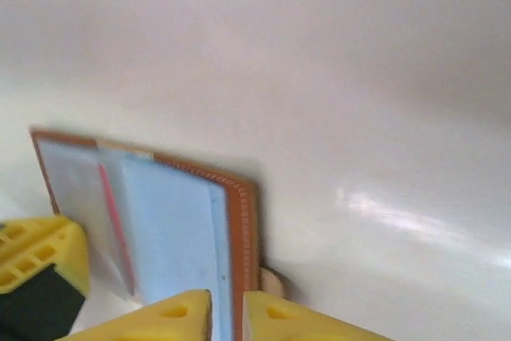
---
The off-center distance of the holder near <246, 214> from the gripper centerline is 7 mm to the right.
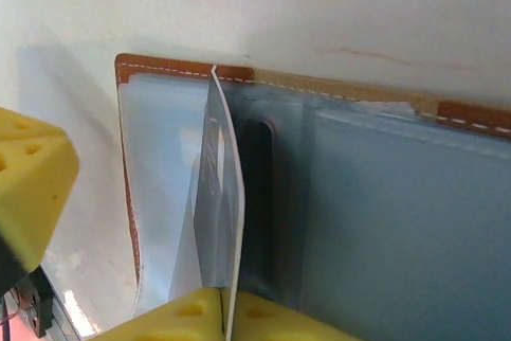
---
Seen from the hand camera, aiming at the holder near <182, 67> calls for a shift up.
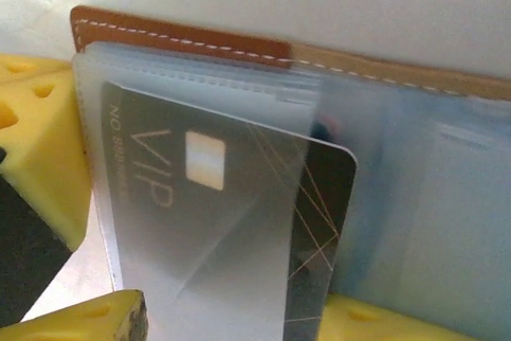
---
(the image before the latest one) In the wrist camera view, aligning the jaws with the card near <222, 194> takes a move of 1 mm to the left and 25 mm up.
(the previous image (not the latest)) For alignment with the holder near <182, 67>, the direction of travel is left.
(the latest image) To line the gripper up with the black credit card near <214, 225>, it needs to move 3 mm to the left.
